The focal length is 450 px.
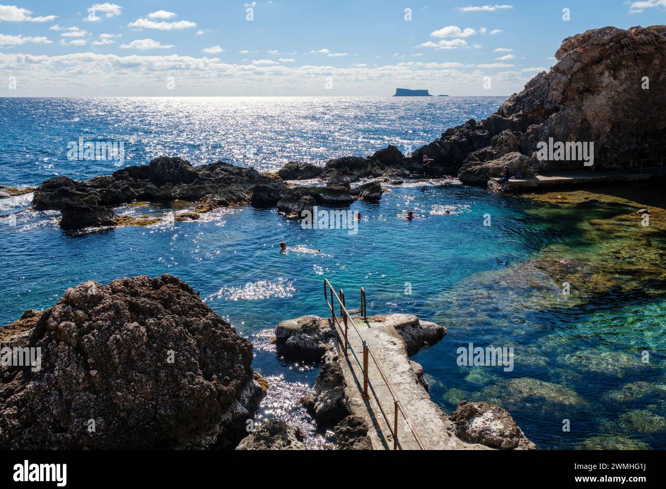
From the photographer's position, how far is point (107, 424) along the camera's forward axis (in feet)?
39.8

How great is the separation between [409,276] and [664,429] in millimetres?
16246

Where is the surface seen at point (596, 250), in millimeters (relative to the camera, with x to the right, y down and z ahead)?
(19015, 402, 32646)

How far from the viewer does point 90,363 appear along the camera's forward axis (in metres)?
12.6

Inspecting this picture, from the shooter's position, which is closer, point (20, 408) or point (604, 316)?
point (20, 408)

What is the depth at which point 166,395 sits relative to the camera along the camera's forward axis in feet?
43.1

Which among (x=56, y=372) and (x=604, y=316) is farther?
(x=604, y=316)

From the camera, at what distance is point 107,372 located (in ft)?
41.7

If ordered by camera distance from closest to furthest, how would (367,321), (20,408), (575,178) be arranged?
(20,408) < (367,321) < (575,178)

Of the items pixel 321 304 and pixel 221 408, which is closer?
pixel 221 408

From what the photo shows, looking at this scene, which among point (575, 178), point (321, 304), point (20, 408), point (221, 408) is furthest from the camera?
point (575, 178)

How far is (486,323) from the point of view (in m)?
22.9

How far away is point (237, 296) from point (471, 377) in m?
14.2

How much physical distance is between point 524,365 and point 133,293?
1585cm

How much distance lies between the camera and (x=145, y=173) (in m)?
57.4

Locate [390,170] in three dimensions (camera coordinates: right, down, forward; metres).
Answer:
(8.55, -10.94, 67.14)

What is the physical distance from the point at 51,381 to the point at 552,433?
15.5 meters

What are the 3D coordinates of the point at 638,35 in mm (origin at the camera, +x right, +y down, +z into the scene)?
(33872, -23212, 50196)

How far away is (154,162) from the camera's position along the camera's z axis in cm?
5634

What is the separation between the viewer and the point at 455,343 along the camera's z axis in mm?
21273

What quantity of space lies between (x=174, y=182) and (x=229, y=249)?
2395 cm

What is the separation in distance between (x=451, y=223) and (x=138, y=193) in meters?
34.9

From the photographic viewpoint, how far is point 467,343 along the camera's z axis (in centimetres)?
2112
